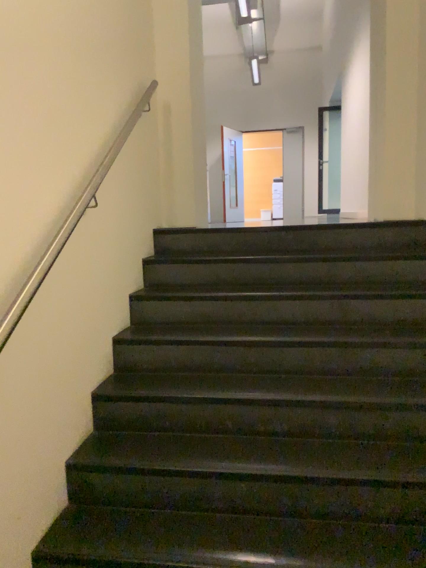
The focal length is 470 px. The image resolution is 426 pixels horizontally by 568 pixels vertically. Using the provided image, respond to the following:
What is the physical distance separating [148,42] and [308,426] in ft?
8.32

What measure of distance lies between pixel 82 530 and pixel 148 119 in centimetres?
220

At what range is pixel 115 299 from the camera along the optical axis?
230 cm

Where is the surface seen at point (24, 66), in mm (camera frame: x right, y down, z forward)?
(-591, -665, 1483)

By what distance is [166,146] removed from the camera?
3.24m

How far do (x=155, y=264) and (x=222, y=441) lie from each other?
1227 mm

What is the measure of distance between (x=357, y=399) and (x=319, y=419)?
0.55ft

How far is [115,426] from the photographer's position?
198 centimetres

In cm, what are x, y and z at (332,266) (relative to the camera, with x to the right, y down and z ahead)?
(66, -6, 258)

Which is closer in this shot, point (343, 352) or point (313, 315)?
point (343, 352)

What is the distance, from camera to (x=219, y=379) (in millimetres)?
2123

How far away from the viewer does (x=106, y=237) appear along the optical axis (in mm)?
2188

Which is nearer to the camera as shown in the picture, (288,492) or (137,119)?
(288,492)

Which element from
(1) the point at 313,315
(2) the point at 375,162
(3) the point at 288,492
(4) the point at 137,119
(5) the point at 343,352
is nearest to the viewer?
(3) the point at 288,492

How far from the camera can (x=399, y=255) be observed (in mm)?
2561

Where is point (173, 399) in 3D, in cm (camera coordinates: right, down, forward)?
(-16, 51, 198)

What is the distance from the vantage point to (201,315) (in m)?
2.42

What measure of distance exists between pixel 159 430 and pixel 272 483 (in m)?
0.52

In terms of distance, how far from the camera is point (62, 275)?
1.73 m

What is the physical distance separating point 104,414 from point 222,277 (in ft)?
3.24

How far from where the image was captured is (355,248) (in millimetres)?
2668

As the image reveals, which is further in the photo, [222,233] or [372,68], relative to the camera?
[372,68]

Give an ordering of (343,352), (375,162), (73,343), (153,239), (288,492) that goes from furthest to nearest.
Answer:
(375,162)
(153,239)
(343,352)
(73,343)
(288,492)
